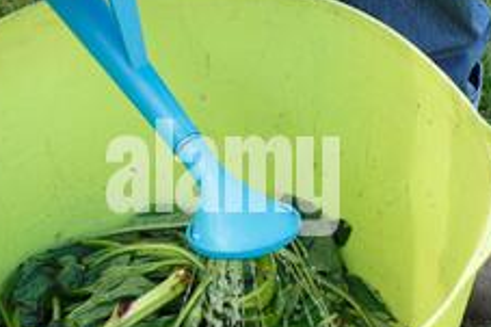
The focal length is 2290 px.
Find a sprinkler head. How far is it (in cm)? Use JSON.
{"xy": [234, 211], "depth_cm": 169.6}
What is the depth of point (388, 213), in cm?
198.0
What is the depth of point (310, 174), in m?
2.045
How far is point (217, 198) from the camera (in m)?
1.693
